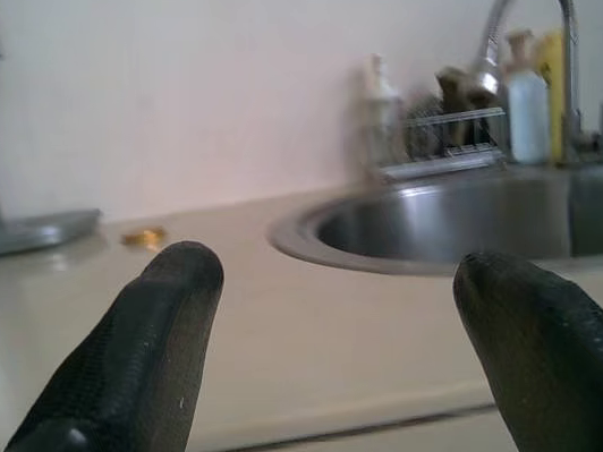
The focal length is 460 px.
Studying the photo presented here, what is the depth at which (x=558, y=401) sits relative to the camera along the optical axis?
2.66 inches

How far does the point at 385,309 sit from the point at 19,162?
0.66 meters

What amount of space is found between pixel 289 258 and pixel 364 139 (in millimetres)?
345

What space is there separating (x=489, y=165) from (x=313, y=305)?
1.569 feet

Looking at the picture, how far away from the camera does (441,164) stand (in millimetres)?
651

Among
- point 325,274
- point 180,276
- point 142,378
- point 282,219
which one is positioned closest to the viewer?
point 142,378

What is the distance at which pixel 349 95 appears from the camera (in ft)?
2.29

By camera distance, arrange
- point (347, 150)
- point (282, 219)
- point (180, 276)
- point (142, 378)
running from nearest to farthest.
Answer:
point (142, 378) < point (180, 276) < point (282, 219) < point (347, 150)

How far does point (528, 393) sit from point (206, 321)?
0.06m

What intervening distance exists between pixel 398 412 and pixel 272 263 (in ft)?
0.73

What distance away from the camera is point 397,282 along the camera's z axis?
306mm

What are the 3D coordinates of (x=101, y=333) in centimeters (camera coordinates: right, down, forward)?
(-2.8, 1.5, 6.6)

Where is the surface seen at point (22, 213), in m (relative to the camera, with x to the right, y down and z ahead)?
(-0.432, -0.019, 0.716)

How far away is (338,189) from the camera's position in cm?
69.6

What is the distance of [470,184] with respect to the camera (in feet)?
2.06

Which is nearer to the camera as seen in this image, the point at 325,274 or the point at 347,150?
the point at 325,274

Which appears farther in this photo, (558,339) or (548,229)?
(548,229)

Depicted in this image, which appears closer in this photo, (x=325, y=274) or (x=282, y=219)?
(x=325, y=274)

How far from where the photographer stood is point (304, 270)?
36.2cm

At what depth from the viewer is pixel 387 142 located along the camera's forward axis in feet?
2.22

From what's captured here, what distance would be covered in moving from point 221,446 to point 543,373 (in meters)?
0.14

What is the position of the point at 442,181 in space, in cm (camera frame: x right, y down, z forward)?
(19.7, -6.1, 63.8)

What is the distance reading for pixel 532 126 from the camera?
65.9 centimetres
